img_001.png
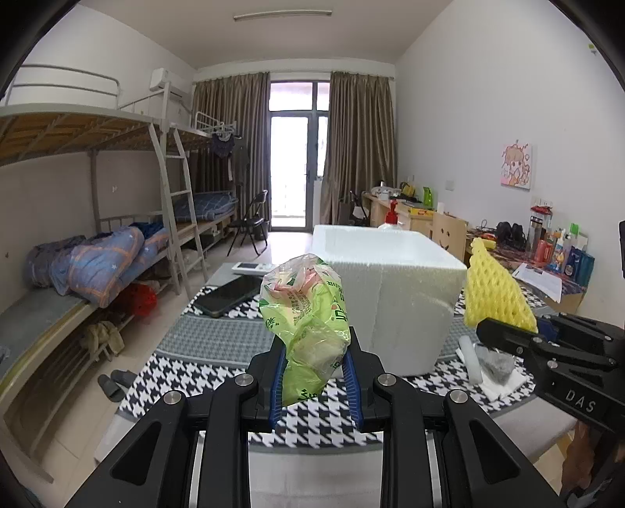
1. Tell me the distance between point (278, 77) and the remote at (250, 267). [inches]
about 156.4in
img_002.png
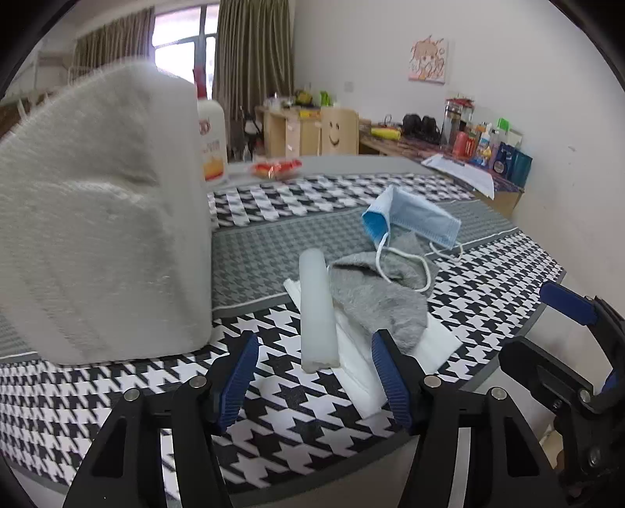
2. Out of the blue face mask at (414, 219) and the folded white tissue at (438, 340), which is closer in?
the folded white tissue
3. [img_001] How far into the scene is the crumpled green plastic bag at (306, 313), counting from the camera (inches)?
about 4.2in
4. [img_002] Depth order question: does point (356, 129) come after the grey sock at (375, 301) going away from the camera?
yes
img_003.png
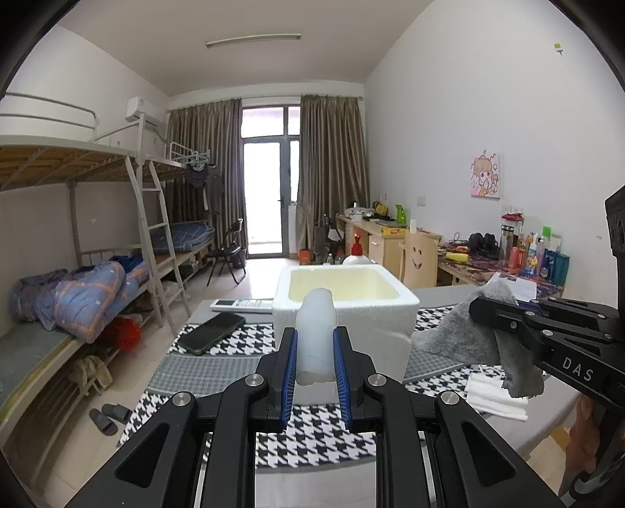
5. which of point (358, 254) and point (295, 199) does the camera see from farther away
point (295, 199)
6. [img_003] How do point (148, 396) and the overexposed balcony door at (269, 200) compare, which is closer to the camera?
point (148, 396)
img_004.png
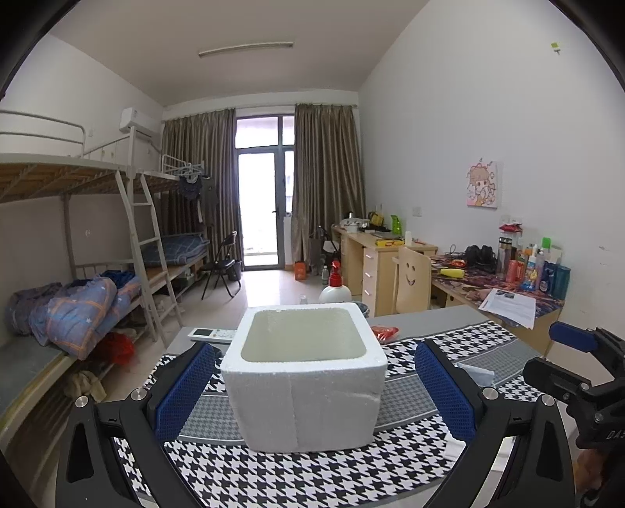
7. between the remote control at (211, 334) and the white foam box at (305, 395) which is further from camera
the remote control
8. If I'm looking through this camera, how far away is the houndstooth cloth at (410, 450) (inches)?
about 10.1in
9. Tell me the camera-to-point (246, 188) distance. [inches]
about 143.4in
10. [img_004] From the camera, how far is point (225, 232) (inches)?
about 141.6in
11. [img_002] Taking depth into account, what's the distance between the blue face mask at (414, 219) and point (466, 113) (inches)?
about 41.1in
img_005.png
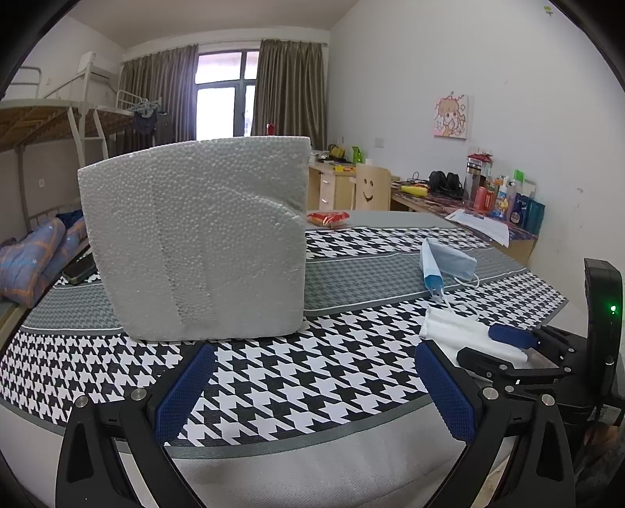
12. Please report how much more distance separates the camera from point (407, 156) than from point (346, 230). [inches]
about 45.8in
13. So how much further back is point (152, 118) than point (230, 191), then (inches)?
about 67.6in
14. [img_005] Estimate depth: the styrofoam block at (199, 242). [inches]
about 5.8in
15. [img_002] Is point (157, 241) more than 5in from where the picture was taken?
no
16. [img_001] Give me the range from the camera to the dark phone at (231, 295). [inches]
about 18.4in
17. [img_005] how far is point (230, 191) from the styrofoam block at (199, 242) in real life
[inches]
about 1.6in
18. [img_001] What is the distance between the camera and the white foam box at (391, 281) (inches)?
about 9.2in
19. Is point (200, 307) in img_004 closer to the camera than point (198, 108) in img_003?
yes
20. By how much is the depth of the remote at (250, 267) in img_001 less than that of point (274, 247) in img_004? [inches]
132.8in
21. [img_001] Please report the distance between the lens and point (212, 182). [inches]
about 137.1in
